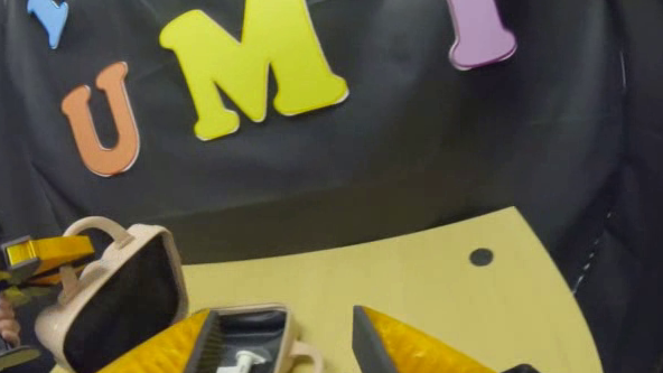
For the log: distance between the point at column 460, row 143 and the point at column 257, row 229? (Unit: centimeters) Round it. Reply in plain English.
Close to 54 centimetres.
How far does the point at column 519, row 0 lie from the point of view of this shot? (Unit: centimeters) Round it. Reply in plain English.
Approximately 57 centimetres.
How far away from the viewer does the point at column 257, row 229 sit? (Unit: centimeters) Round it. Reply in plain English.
About 91 centimetres from the camera.
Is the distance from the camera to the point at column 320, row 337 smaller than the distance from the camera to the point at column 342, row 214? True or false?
True.
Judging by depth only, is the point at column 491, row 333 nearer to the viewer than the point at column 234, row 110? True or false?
True.
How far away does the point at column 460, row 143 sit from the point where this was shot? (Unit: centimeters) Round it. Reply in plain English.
Estimated at 72 centimetres.
